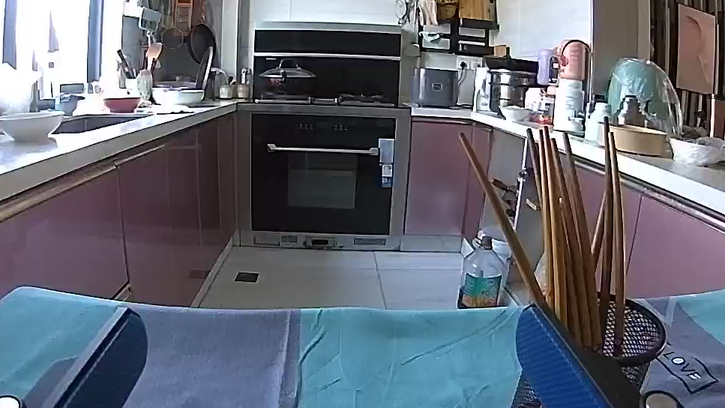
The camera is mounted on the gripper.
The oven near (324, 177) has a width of 86 centimeters.
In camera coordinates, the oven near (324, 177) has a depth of 242 centimeters.
